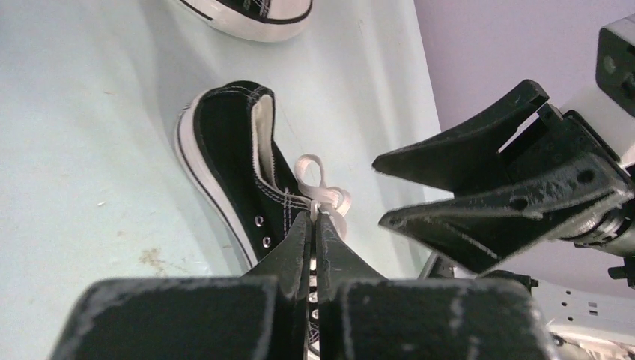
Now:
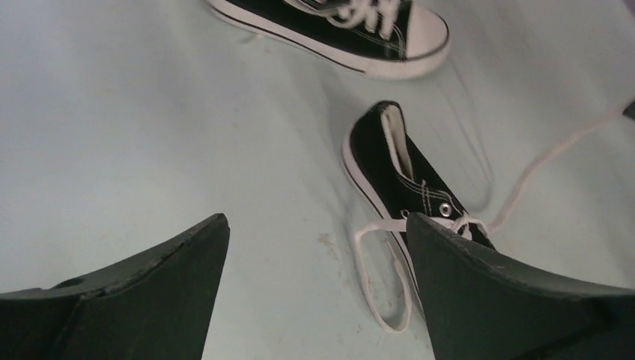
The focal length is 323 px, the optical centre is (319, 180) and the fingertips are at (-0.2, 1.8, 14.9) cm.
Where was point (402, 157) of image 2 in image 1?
[263, 157]
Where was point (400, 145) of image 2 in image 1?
[264, 142]
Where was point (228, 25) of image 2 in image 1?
out of view
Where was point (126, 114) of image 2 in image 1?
out of view
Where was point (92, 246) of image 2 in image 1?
out of view
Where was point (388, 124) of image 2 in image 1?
[255, 115]
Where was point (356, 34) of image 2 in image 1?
out of view
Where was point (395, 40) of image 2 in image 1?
out of view
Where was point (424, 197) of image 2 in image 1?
[286, 208]
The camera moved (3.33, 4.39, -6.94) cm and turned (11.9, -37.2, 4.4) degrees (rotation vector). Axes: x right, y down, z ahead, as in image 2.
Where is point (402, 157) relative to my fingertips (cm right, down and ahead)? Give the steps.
Match in image 1: (263, 157)
Lens distortion: small
With the camera's turn undone = (263, 157) rotated by (-11.9, 37.2, -4.4) degrees = (488, 224)
Parallax in x = 488 − 402 = 86 px
Pixels from centre = 488 − 319 = 169 px
Depth = (focal length × move right − pixels from centre × move ahead) / parallax = (323 × 3.33 − 169 × (-6.94)) / 86 = (1075.59 − (-1172.86)) / 86 = 2248.45 / 86 = 26.1 cm
Right of the camera = (x − centre x) × depth / focal length = (402 − 319) × 26.1 / 323 = 6.7 cm
Down from the camera = (y − centre y) × depth / focal length = (157 − 180) × 26.1 / 323 = -1.9 cm
From the fingertips = (right, down, depth) − fingertips = (6.7, -1.9, 26.1) − (-0.2, 1.8, 14.9) = (6.9, -3.7, 11.2) cm
Would closing now pinch that exact spot? no
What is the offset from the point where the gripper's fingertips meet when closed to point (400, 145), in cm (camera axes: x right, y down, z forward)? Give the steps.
Match in image 1: (264, 142)
Lens distortion: small
With the camera's turn undone = (264, 142) rotated by (-11.9, 37.2, -4.4) degrees = (488, 207)
Parallax in x = 488 − 400 = 88 px
Pixels from centre = 488 − 319 = 169 px
Depth = (focal length × move right − pixels from centre × move ahead) / parallax = (323 × 3.33 − 169 × (-6.94)) / 88 = (1075.59 − (-1172.86)) / 88 = 2248.45 / 88 = 25.6 cm
Right of the camera = (x − centre x) × depth / focal length = (400 − 319) × 25.6 / 323 = 6.4 cm
Down from the camera = (y − centre y) × depth / focal length = (145 − 180) × 25.6 / 323 = -2.8 cm
From the fingertips = (right, down, depth) − fingertips = (6.4, -2.8, 25.6) − (-0.2, 1.8, 14.9) = (6.6, -4.6, 10.7) cm
Would closing now pinch that exact spot? no
